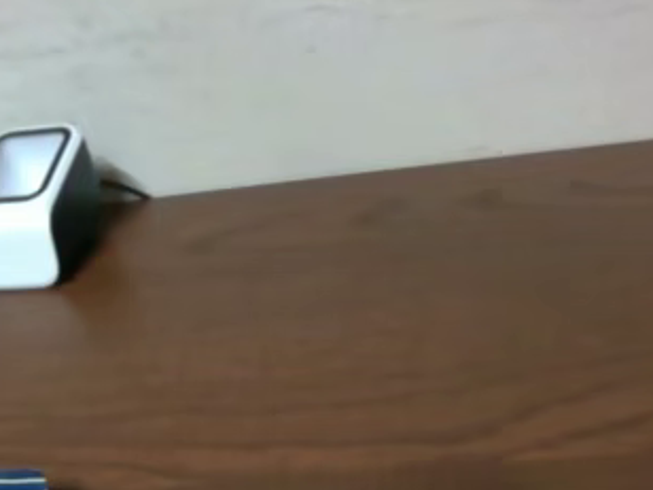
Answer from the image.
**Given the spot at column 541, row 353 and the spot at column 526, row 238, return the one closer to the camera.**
spot at column 541, row 353

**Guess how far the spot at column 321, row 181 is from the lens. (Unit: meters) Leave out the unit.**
0.604

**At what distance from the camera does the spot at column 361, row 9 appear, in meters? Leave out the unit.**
0.544

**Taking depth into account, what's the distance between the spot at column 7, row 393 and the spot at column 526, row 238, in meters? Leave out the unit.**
0.348

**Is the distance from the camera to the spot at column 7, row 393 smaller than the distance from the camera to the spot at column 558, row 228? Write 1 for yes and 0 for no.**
1

